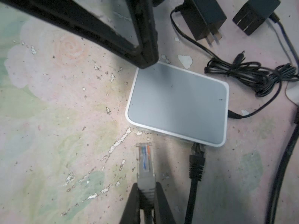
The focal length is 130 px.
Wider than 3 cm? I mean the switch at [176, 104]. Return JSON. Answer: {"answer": true}
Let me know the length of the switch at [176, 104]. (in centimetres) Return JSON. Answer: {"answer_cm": 10.3}
